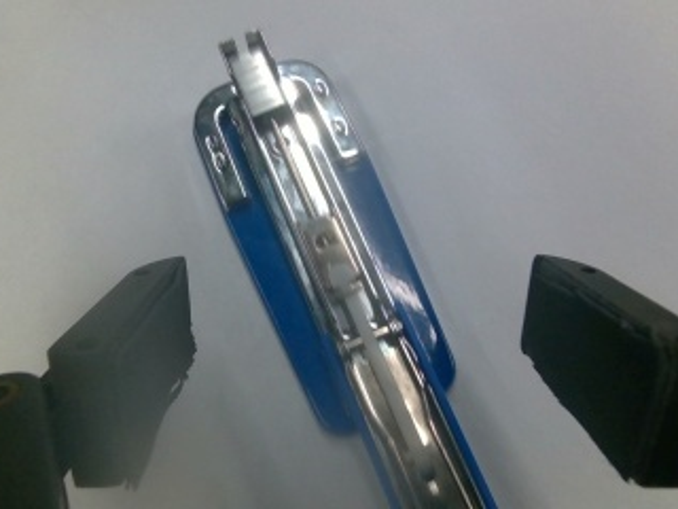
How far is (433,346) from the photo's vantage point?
14.4 centimetres

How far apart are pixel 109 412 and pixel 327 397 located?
84mm

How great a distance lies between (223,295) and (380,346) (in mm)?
64

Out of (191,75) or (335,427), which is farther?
(191,75)

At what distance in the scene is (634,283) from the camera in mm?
158

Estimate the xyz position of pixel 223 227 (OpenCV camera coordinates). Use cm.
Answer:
(-4.3, -1.0, 16.7)

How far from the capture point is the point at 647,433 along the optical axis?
69 mm

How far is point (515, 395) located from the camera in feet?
0.491

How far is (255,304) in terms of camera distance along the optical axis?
6.29 inches

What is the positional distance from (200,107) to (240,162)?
3.1 cm

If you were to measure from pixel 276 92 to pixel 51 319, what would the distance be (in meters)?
0.113

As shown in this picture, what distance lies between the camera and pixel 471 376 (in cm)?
15.2

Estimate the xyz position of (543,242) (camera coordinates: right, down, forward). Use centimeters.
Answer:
(7.0, -0.4, 16.3)

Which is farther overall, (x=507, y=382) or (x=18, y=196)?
(x=18, y=196)

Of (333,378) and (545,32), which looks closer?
(333,378)

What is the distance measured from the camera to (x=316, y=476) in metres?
0.145

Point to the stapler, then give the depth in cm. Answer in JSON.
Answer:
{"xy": [333, 278], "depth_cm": 13.1}

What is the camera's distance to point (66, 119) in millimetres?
181
